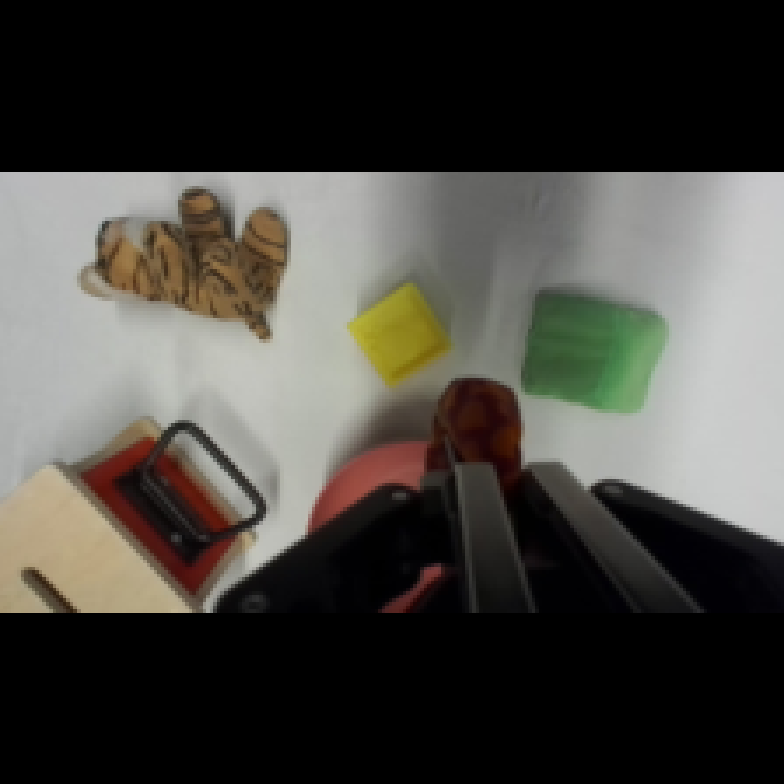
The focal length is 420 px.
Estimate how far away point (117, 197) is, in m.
0.33
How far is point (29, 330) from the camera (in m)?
0.36
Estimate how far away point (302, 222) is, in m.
0.33
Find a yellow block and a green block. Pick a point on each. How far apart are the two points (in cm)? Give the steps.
Yellow block: pixel (400, 330), depth: about 29.9 cm
Green block: pixel (596, 351), depth: about 30.0 cm
Difference across the image: about 14.0 cm
Depth difference = 30.0 - 29.9 = 0.1 cm
Total distance = sqrt(difference across the image^2 + depth difference^2) = sqrt(14.0^2 + 0.1^2) = 14.0 cm
